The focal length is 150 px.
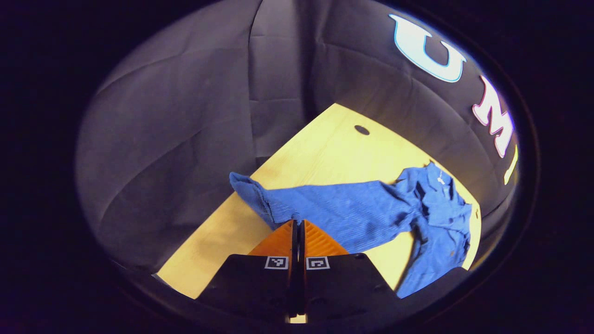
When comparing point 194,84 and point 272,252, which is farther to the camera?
point 194,84

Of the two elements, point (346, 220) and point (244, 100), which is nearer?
point (346, 220)

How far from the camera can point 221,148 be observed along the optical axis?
549mm

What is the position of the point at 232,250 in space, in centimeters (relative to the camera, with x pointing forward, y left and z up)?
(17.0, 9.2, -12.8)

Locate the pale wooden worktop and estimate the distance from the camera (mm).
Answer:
(324, 152), 353 mm

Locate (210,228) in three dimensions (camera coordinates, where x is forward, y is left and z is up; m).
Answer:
(0.184, 0.133, -0.098)

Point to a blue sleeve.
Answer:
(279, 204)

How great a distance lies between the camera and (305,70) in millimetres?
436

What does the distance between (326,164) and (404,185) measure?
0.220 meters

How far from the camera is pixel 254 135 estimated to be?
2.206 feet

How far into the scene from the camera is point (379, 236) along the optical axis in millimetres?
206

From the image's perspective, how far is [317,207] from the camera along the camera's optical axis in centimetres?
24.5

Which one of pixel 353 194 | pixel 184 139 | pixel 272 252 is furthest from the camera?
pixel 184 139

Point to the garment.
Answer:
[441, 209]

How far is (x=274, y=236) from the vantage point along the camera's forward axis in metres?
0.109

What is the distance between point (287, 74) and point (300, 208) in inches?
20.68

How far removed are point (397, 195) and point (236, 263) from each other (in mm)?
336

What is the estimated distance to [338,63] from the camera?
35.5cm

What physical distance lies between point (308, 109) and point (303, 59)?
0.254 meters

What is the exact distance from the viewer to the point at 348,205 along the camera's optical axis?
10.07 inches
